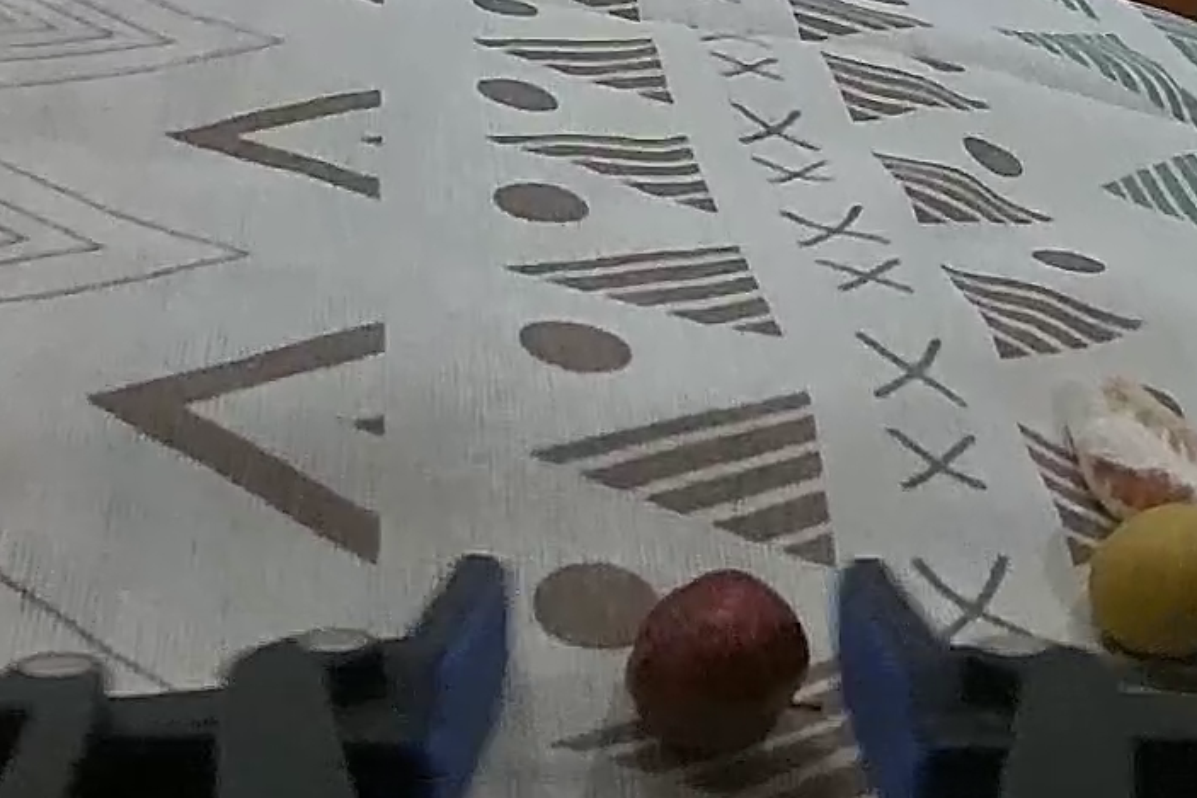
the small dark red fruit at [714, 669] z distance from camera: 15.4 cm
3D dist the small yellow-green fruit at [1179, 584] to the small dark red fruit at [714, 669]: 8.6 cm
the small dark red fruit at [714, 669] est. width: 2.2 cm
